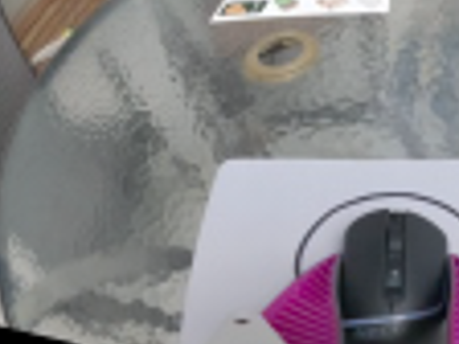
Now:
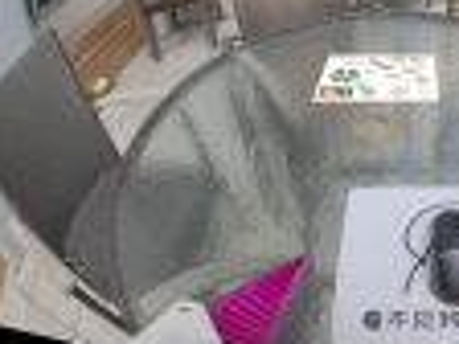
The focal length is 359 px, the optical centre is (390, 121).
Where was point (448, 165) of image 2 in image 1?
[392, 119]
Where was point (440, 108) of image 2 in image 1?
[391, 23]
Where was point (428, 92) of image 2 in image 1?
[374, 0]
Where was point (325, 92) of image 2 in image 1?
[229, 8]
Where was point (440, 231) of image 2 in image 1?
[349, 265]
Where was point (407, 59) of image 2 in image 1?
out of view
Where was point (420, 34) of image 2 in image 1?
out of view
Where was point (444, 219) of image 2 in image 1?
[362, 236]
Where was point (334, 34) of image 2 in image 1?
out of view
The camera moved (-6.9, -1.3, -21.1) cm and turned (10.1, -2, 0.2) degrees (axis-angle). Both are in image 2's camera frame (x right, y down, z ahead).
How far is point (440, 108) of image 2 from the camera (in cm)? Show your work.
Match in image 1: (391, 23)
Lens distortion: small
Without the rotation = (391, 23) rotated by (-10.1, 2, -0.2) degrees = (403, 88)
Disparity in x = 403 - 440 = -37 px
Pixels from centre = 403 - 390 = 13 px
Depth = (focal length * move right - pixels from centre * move ahead) / disparity = (359 * (-6.9) - 13 * (-21.1)) / (-37) = (-2477.1 - (-274.3)) / (-37) = -2202.8 / (-37) = 59.5 cm
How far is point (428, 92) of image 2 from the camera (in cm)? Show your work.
Match in image 1: (374, 0)
Lens distortion: too large to triangulate
Depth ~ 62.5 cm
